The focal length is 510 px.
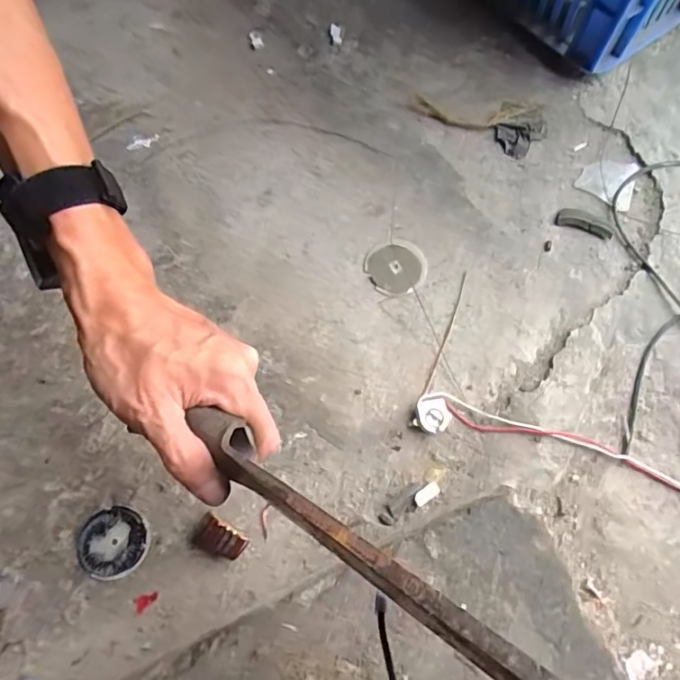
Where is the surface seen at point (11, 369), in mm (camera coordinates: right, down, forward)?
(-277, 24, 462)

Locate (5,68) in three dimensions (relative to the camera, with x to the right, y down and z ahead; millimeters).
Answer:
(-167, -136, 267)

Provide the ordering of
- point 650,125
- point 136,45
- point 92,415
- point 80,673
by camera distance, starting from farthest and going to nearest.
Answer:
1. point 136,45
2. point 650,125
3. point 92,415
4. point 80,673

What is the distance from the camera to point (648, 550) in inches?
15.31

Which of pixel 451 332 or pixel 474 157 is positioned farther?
pixel 474 157

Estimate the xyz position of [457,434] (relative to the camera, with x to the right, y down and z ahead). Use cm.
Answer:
(9.9, 7.9, 42.2)

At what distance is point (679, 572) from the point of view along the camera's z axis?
15.06 inches

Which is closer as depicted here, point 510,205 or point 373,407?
point 373,407

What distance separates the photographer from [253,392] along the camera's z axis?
0.286 meters

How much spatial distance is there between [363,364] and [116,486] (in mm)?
218

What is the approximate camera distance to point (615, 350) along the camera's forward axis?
43.1 centimetres

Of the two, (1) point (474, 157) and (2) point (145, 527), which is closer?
(2) point (145, 527)

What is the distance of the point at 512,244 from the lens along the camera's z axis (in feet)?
1.530

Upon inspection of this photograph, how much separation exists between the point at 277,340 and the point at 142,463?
0.145 m

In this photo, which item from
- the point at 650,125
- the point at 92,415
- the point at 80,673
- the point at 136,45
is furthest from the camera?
the point at 136,45

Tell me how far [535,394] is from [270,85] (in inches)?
16.20

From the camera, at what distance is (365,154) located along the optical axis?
1.650 ft

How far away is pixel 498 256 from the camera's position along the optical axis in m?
0.464

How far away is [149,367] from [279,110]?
0.359m

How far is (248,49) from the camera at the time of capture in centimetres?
55.5

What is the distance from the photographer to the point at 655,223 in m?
0.468

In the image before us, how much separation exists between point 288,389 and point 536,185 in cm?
31.1

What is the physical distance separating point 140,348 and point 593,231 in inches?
16.04
